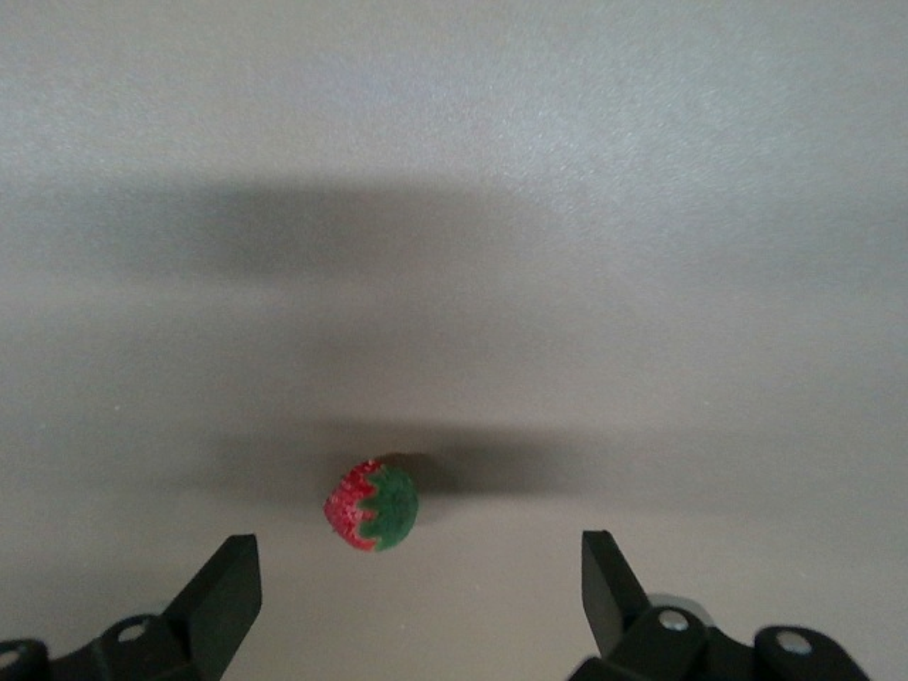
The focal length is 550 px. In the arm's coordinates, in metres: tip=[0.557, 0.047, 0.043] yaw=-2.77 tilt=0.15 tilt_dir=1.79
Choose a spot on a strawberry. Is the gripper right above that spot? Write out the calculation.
Strawberry: pixel (372, 502)
Spot straight below the gripper: (430, 468)
Gap right in the image ≈ -0.019 m
Gap up in the image ≈ -0.003 m
Image right, in the arm's axes = (cos(yaw), sin(yaw)) = (cos(-2.77), sin(-2.77)) = (-0.932, -0.363)
Image up, in the arm's axes = (-sin(yaw), cos(yaw)) = (0.363, -0.932)
Move = gap right × image right + gap up × image up = -0.019 × (-0.932, -0.363) + (-0.003) × (0.363, -0.932) = (0.017, 0.010) m
New position = tip + move = (0.557, 0.047) + (0.017, 0.010) = (0.574, 0.057) m
Distance to move = √(0.017² + 0.010²) = 0.01972 m
Lined up (within 0.02 m)? 0.01972 < 0.02, so yes
